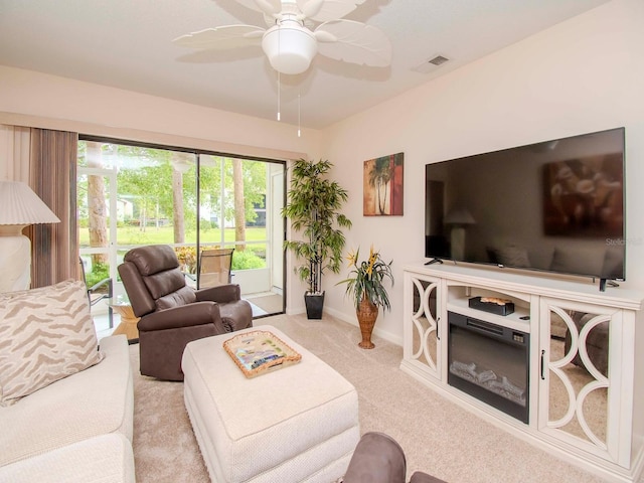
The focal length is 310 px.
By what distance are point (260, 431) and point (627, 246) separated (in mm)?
2206

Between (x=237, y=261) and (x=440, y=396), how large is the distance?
2.92 m

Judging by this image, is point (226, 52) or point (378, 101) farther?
point (378, 101)

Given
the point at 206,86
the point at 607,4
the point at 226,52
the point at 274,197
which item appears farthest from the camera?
the point at 274,197

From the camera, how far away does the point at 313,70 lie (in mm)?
2648

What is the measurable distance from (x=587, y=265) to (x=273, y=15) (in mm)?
2064

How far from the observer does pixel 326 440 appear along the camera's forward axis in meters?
1.39

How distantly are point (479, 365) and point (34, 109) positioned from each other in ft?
13.6

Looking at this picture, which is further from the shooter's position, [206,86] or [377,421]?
[206,86]

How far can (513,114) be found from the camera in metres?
2.26

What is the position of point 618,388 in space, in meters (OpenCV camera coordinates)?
(1.42, 0.71, 1.46)

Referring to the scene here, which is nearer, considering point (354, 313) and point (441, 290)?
point (441, 290)

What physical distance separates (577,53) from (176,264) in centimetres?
352

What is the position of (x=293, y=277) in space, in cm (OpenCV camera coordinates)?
(-40, 50, 426)

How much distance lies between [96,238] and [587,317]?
4.11 metres

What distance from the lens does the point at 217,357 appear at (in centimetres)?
180

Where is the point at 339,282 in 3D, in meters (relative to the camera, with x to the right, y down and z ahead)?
(0.22, 0.51, 3.81)

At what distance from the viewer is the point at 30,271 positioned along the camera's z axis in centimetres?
262

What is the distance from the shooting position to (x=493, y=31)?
2.09 meters

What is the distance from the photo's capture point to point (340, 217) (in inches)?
154

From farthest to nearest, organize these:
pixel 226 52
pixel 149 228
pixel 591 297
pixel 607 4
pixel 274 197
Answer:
pixel 274 197 → pixel 149 228 → pixel 226 52 → pixel 607 4 → pixel 591 297

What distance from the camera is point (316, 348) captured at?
121 inches

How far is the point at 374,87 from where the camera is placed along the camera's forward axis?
2.96 metres
